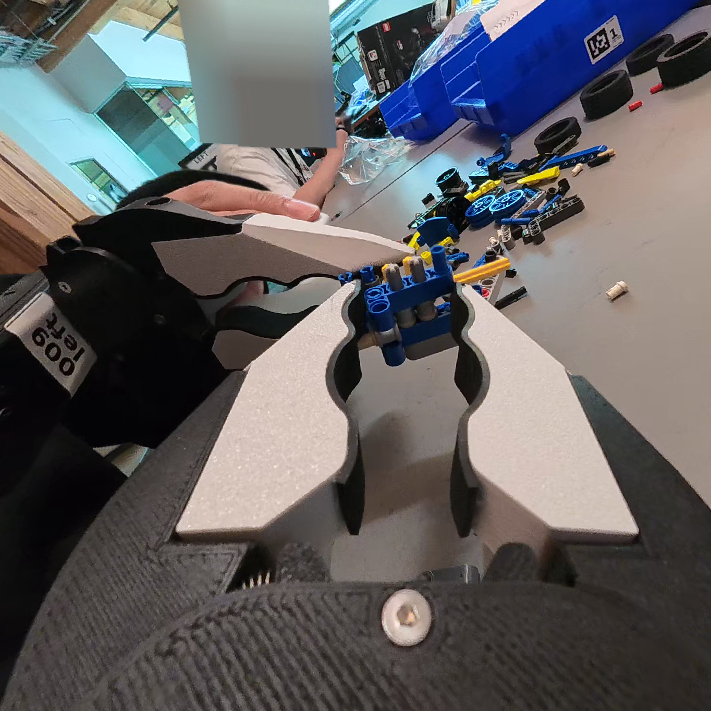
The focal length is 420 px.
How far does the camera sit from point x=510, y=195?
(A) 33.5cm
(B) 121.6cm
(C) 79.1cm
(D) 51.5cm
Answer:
A
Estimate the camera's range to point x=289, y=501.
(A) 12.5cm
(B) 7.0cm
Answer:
B
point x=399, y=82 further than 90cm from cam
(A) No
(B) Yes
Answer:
B
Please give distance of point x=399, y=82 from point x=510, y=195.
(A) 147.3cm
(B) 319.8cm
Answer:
A
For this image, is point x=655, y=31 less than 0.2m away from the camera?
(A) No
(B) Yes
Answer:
A
